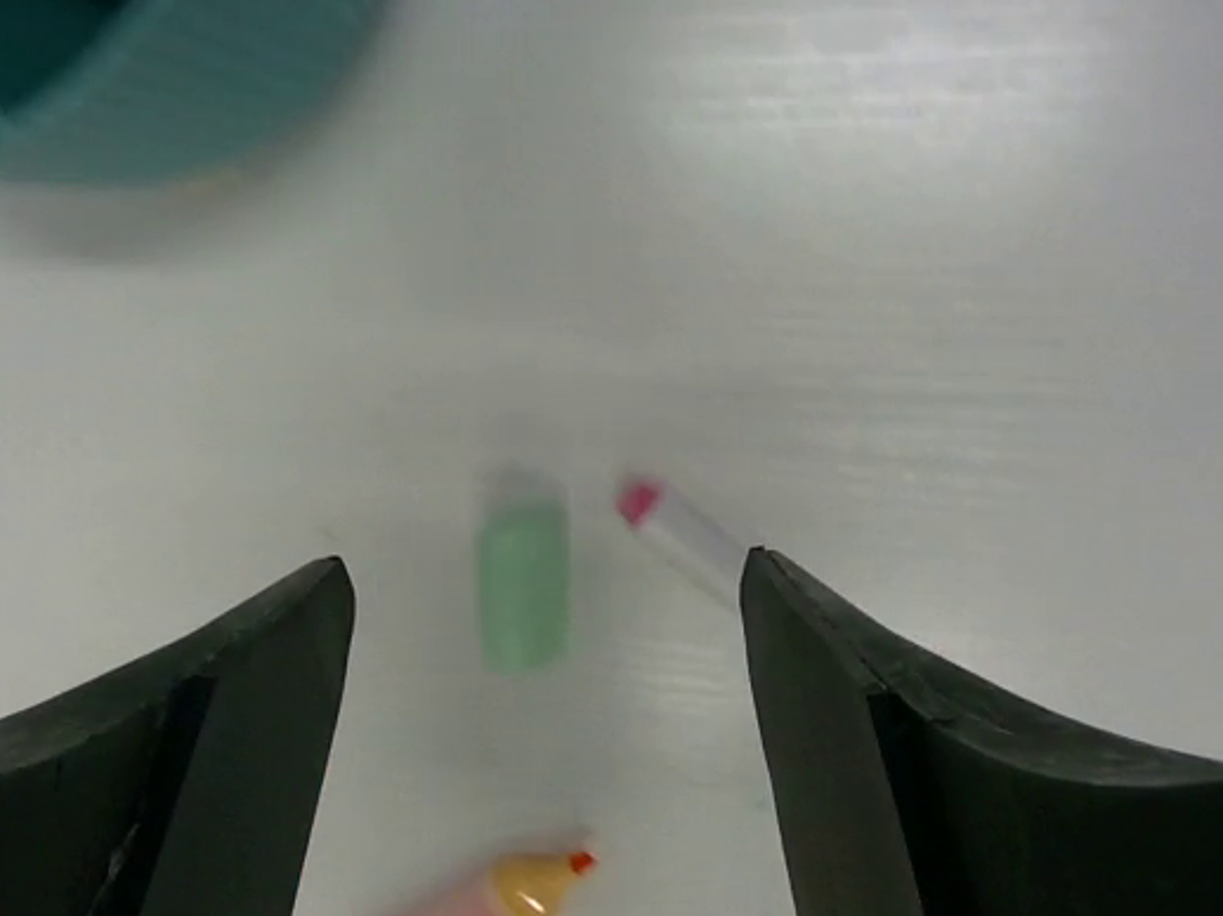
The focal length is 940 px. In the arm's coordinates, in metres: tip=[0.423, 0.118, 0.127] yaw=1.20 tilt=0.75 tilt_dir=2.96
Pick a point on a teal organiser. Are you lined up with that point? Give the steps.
Teal organiser: pixel (140, 27)
Where the gripper would land if lowered straight down: (623, 474)
Error right in the picture ~ -0.068 m
Error up in the picture ~ 0.088 m
Picture right, in the arm's axes = (cos(yaw), sin(yaw)) = (cos(1.20), sin(1.20)) = (0.362, 0.932)
Picture up, in the arm's axes = (-sin(yaw), cos(yaw)) = (-0.932, 0.362)
Move = error right * picture right + error up * picture up = -0.068 * (0.362, 0.932) + 0.088 * (-0.932, 0.362) = (-0.107, -0.032) m
Target = tip + move = (0.423, 0.118) + (-0.107, -0.032) = (0.316, 0.086) m
Length of the move = sqrt((-0.107)**2 + (-0.032)**2) = 0.112 m
Lined up (within 0.02 m)? 0.112 >= 0.02, so no
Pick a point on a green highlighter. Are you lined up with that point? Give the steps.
Green highlighter: pixel (522, 534)
Where the gripper would land if lowered straight down: (623, 474)
Error right in the picture ~ -0.027 m
Error up in the picture ~ -0.017 m
Picture right, in the arm's axes = (cos(yaw), sin(yaw)) = (cos(1.20), sin(1.20)) = (0.362, 0.932)
Picture up, in the arm's axes = (-sin(yaw), cos(yaw)) = (-0.932, 0.362)
Move = error right * picture right + error up * picture up = -0.027 * (0.362, 0.932) + (-0.017) * (-0.932, 0.362) = (0.006, -0.031) m
Target = tip + move = (0.423, 0.118) + (0.006, -0.031) = (0.429, 0.087) m
Length of the move = sqrt(0.006**2 + (-0.031)**2) = 0.032 m
Lined up (within 0.02 m)? 0.032 >= 0.02, so no
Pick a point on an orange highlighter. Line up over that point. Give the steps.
Orange highlighter: pixel (508, 905)
Where the gripper would land if lowered straight down: (623, 474)
Error right in the picture ~ -0.033 m
Error up in the picture ~ -0.124 m
Picture right, in the arm's axes = (cos(yaw), sin(yaw)) = (cos(1.20), sin(1.20)) = (0.362, 0.932)
Picture up, in the arm's axes = (-sin(yaw), cos(yaw)) = (-0.932, 0.362)
Move = error right * picture right + error up * picture up = -0.033 * (0.362, 0.932) + (-0.124) * (-0.932, 0.362) = (0.104, -0.076) m
Target = tip + move = (0.423, 0.118) + (0.104, -0.076) = (0.527, 0.042) m
Length of the move = sqrt(0.104**2 + (-0.076)**2) = 0.129 m
Lined up before moving (within 0.02 m)? 0.129 >= 0.02, so no
